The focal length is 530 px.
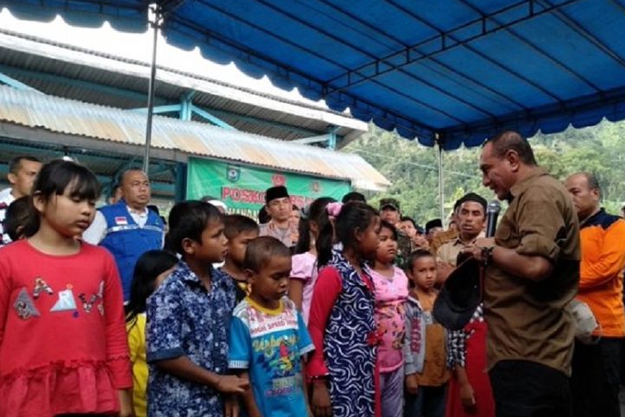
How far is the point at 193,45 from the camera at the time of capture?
16.9 ft

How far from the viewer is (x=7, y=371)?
1.73m

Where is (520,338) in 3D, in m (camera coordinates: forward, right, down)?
(2.24, 0.88, 0.55)

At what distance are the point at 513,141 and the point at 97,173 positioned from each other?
8613mm

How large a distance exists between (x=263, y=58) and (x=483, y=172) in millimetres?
3604

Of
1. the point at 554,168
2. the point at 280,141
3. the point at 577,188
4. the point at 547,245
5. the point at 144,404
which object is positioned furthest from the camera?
the point at 554,168

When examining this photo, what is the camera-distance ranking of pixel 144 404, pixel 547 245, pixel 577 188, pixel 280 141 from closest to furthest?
pixel 547 245 < pixel 144 404 < pixel 577 188 < pixel 280 141

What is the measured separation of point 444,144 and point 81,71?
5582 millimetres

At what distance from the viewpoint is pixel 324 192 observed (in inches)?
386

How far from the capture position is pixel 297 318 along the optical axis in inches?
96.5

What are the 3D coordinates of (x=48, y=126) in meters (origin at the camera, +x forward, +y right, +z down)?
(6.51, -3.25, -1.01)

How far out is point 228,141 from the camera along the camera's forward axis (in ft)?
28.6

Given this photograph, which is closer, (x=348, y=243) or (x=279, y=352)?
(x=279, y=352)

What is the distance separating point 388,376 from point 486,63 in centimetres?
363

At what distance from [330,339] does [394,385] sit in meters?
0.64

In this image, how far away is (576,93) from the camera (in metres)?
5.66

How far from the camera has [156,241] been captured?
4310mm

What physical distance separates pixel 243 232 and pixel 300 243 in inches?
25.3

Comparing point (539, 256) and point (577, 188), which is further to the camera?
point (577, 188)

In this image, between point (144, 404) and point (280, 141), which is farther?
point (280, 141)

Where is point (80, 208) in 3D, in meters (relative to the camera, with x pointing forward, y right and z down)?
(1.89, -0.83, 0.00)

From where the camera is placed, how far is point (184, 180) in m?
8.16

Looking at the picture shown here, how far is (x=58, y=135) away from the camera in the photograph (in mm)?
6664
